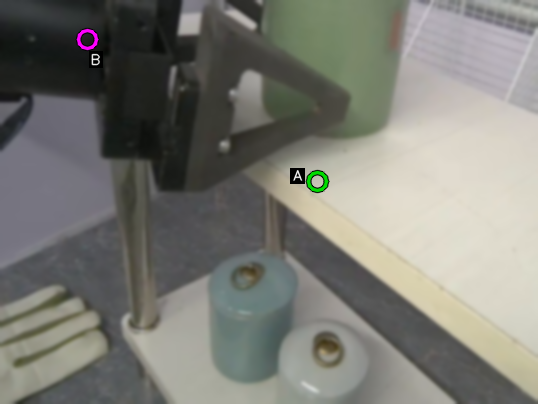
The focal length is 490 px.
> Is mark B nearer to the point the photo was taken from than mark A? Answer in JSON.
{"answer": true}
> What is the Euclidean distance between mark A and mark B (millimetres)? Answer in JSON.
{"answer_mm": 105}
